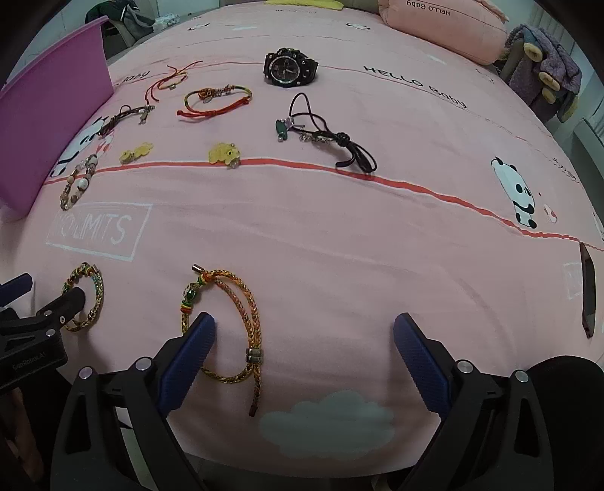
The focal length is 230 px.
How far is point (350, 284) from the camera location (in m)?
0.126

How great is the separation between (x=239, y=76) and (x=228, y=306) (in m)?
0.291

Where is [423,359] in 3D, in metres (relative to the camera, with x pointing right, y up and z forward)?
(0.049, -0.042, 0.080)

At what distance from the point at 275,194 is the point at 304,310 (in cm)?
7.5

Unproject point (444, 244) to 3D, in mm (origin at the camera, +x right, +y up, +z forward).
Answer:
(98, 9, 140)

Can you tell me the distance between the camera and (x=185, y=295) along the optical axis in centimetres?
11.6

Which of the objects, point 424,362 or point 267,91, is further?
point 267,91

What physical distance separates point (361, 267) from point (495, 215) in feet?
0.518

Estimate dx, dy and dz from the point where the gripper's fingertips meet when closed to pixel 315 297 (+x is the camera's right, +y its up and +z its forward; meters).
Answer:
(0.005, 0.015, -0.006)

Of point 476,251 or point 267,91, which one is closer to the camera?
point 476,251

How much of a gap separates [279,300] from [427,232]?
0.353ft

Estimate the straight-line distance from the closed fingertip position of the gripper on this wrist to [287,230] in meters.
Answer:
0.054

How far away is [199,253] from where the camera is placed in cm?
12.8

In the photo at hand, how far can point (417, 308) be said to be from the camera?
0.408ft

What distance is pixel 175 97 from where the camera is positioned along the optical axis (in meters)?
0.205

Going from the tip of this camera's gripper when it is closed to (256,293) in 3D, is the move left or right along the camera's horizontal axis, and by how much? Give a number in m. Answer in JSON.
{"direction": "left", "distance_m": 0.027}

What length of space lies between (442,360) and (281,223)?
11.2 cm

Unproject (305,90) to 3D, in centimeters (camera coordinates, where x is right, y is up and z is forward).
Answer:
(0.2, 18.9, 21.3)

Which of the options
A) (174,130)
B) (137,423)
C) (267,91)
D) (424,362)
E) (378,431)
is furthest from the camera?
(267,91)

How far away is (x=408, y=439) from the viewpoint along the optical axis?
0.097 meters

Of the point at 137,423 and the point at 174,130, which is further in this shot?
the point at 174,130

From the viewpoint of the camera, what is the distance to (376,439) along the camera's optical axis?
0.320ft

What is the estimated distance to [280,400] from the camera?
10.5cm

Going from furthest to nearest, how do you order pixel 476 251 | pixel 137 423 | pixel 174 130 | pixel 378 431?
pixel 174 130 → pixel 476 251 → pixel 378 431 → pixel 137 423

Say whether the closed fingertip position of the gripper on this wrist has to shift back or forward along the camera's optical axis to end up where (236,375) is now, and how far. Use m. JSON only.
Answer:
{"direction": "back", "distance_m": 0.022}

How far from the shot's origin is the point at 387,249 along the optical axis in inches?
5.33

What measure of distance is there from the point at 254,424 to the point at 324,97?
28.8cm
